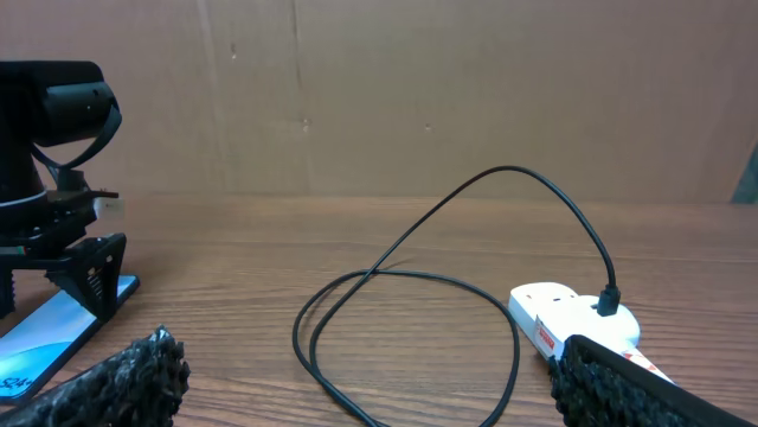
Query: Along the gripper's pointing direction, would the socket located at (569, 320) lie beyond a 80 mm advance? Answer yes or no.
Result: Yes
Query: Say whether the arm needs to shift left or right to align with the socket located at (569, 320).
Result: Right
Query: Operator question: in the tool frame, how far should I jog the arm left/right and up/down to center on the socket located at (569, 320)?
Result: Right 144 mm, down 123 mm
